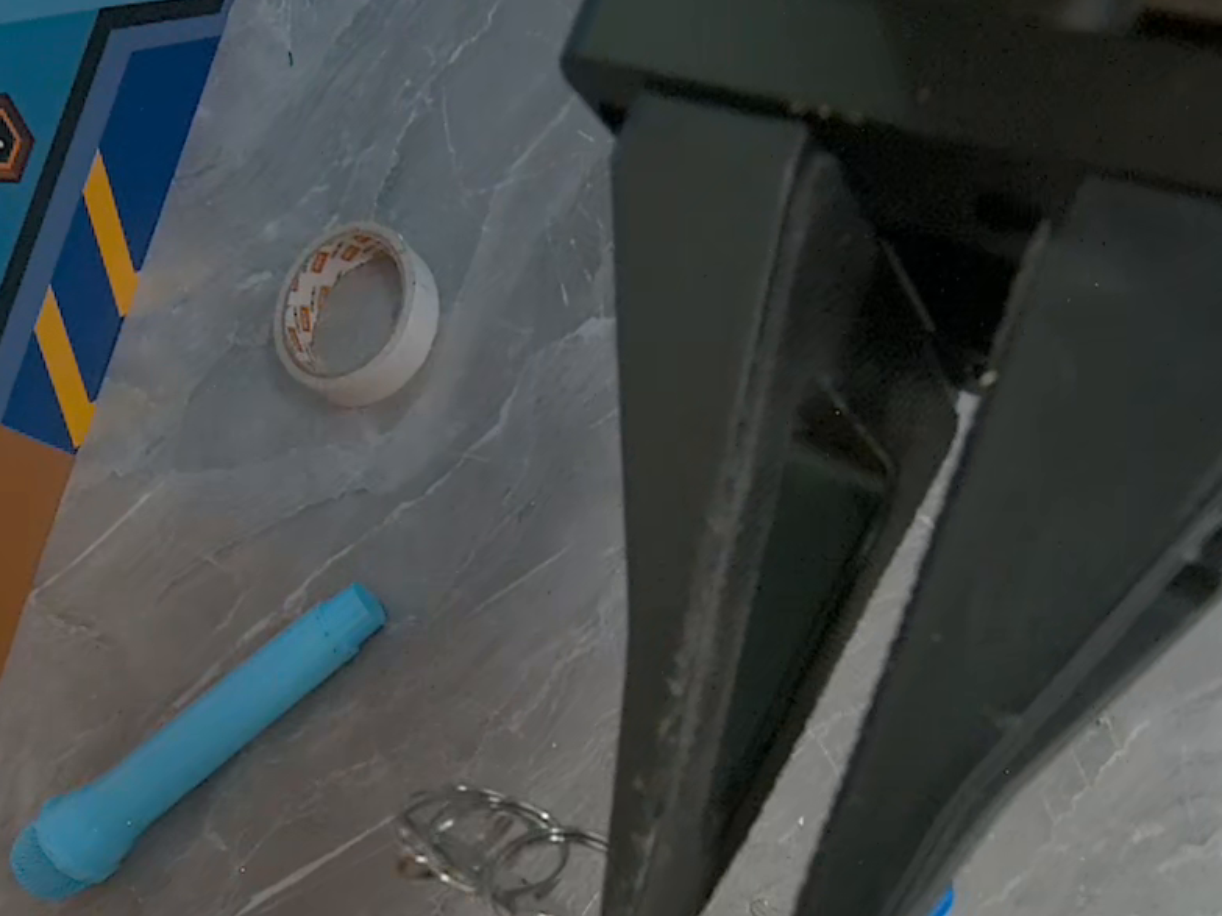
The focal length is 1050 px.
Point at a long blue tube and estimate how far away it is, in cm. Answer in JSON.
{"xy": [89, 827], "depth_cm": 54.2}
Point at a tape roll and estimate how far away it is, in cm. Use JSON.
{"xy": [359, 248], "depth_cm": 59.3}
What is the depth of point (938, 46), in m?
0.082
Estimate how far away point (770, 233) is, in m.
0.091
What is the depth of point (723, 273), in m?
0.093
